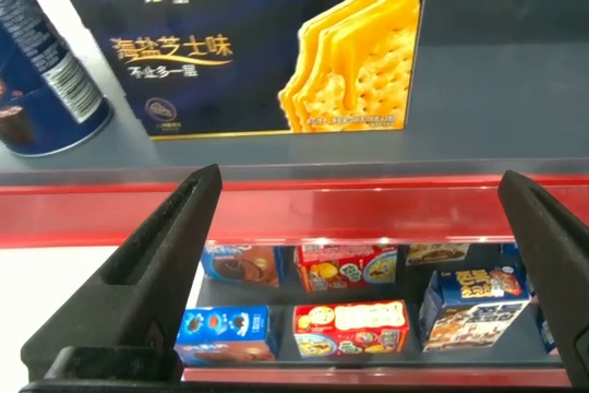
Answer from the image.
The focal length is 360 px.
**Question:** I need the length of the orange box at column 349, row 328.
**Answer:** Roughly 14.5cm.

**Question:** Tell me the distance between the orange box at column 349, row 328 and the dark blue cracker box at column 226, row 333.
**Answer:** 15.6cm

**Question:** camera to the dark blue chip can distance pls
**Answer:** About 20.4cm from the camera.

